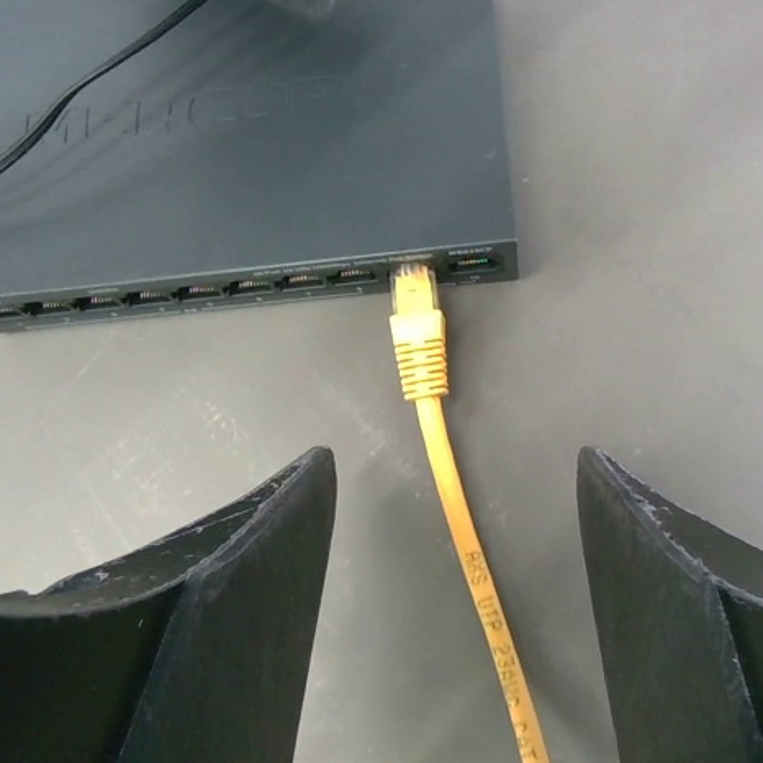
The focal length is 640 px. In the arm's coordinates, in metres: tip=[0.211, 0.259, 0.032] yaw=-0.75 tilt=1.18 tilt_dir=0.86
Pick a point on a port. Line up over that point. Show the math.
Port: pixel (246, 287)
Spot straight below the gripper: (463, 473)
Offset right in the image ≈ -0.061 m
Offset up in the image ≈ 0.051 m
Image right, in the arm's axes = (cos(yaw), sin(yaw)) = (cos(-0.75), sin(-0.75)) = (0.732, -0.682)
Image up, in the arm's axes = (-sin(yaw), cos(yaw)) = (0.682, 0.732)
Move = offset right × image right + offset up × image up = -0.061 × (0.732, -0.682) + 0.051 × (0.682, 0.732) = (-0.010, 0.079) m
Target = tip + move = (0.211, 0.259) + (-0.010, 0.079) = (0.201, 0.338) m
Distance to move = √((-0.010)² + 0.079²) = 0.080 m
Lined up already (within 0.02 m)? 0.080 ≥ 0.02, so no
